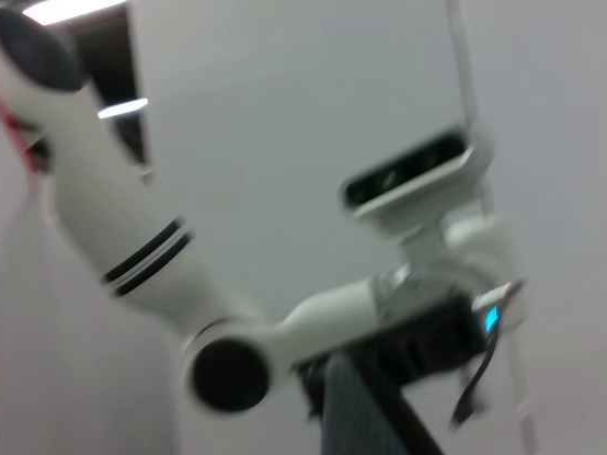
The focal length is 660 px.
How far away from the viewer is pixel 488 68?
73.8 centimetres

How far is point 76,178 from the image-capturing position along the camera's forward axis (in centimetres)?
45.5

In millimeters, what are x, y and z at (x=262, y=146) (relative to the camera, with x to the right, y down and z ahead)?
(-48, -95, 780)

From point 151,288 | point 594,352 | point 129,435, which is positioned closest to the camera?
point 151,288

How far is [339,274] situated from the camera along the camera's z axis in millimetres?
750

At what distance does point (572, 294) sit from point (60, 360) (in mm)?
601

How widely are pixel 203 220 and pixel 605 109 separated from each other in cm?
46.4

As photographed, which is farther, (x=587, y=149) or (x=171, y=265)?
(x=587, y=149)

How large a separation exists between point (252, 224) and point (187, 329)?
29.7cm

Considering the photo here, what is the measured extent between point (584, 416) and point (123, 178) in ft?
1.722

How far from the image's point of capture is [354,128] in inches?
29.99

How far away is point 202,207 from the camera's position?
0.785m

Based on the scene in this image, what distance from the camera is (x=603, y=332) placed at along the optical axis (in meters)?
0.692

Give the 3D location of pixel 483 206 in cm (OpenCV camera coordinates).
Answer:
(19.9, -2.3, 72.8)

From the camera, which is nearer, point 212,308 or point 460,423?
point 212,308

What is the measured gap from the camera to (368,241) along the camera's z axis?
2.454 ft

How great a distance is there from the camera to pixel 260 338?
46.9 centimetres

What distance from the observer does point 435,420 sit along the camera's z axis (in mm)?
711

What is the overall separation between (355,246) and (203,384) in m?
0.323

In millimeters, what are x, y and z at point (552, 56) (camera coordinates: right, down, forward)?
(274, -188, 726)

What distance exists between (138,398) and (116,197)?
1.676 ft

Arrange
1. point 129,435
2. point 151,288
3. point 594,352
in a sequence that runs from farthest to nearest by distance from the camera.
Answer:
point 129,435 → point 594,352 → point 151,288

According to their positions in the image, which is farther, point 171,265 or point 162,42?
point 162,42
